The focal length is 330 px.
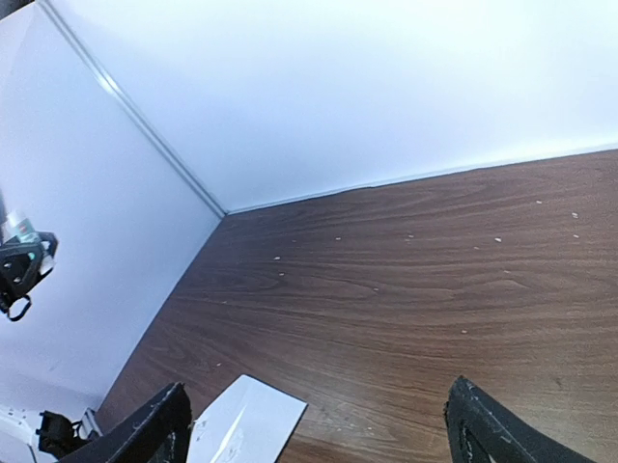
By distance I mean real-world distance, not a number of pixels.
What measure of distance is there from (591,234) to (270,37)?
58.0 cm

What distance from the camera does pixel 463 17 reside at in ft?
1.171

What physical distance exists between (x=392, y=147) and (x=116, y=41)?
0.741 meters

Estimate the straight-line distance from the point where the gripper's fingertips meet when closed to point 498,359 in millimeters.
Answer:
277

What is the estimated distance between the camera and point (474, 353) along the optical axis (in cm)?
30.1

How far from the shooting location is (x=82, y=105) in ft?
2.297

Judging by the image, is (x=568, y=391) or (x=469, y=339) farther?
(x=469, y=339)

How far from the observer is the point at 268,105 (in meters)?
0.634

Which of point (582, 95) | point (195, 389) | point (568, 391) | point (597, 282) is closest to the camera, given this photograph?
point (568, 391)

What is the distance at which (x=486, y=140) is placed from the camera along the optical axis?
1.580 feet

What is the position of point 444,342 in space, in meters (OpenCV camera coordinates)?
(0.147, 0.127, 0.333)

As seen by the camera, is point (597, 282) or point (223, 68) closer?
point (597, 282)

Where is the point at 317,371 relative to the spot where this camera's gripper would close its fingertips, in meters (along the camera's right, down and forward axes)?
(0.003, 0.131, 0.308)

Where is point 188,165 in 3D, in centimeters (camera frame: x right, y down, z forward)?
(-37.3, -19.2, 92.2)

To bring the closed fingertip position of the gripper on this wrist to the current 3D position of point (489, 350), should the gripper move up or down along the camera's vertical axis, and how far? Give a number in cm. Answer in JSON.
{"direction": "down", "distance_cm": 7.3}

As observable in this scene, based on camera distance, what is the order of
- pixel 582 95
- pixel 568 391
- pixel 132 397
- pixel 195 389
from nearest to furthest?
pixel 568 391, pixel 582 95, pixel 195 389, pixel 132 397

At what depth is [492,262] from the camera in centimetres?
36.5

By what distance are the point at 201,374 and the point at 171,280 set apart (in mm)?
439

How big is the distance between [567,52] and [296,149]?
1.805 ft

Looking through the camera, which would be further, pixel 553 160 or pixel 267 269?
pixel 267 269

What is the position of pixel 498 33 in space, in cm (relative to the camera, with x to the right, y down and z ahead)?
(25.8, -27.3, 34.8)

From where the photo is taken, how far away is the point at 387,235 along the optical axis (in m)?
0.513

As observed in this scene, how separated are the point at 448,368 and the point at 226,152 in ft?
2.316

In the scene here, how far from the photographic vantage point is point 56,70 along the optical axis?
0.630m

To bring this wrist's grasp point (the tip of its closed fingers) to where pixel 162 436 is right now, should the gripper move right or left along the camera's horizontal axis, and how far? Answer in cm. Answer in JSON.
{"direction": "left", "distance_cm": 4.3}

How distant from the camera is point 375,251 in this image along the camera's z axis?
506 mm

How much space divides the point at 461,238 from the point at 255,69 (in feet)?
1.570
